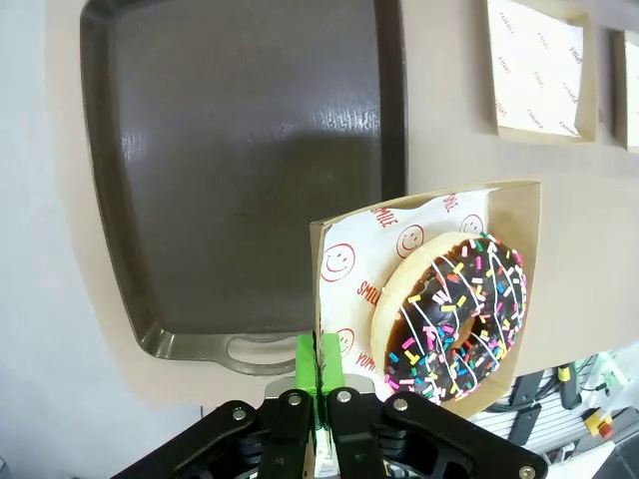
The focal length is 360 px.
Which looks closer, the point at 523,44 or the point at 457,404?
the point at 457,404

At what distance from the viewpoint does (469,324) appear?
170 mm

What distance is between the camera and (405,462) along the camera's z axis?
0.093 m

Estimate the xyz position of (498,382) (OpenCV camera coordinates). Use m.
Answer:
(0.115, 0.088, 0.200)

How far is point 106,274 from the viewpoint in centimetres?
35.9

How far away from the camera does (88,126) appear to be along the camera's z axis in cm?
27.5

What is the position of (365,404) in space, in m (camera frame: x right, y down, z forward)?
(0.014, 0.047, 0.098)

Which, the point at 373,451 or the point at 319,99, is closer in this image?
the point at 373,451

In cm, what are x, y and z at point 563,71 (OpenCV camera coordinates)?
(25.6, -18.2, 28.6)

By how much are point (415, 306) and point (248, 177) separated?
0.219 m

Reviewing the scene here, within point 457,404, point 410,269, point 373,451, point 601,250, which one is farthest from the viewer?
point 601,250

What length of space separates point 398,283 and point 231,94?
0.768ft

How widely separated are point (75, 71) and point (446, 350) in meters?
0.401

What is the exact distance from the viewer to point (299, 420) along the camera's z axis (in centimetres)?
9.1

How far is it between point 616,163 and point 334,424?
1.479 feet

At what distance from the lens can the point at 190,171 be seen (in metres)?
0.319

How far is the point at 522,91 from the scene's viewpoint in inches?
11.69

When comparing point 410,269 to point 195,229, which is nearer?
point 410,269

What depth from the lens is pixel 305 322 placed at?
381mm

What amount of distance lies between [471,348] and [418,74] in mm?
242

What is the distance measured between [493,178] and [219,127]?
26.9 centimetres

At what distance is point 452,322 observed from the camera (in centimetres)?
16.0

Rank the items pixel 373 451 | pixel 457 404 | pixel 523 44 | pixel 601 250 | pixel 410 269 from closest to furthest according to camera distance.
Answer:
1. pixel 373 451
2. pixel 410 269
3. pixel 457 404
4. pixel 523 44
5. pixel 601 250
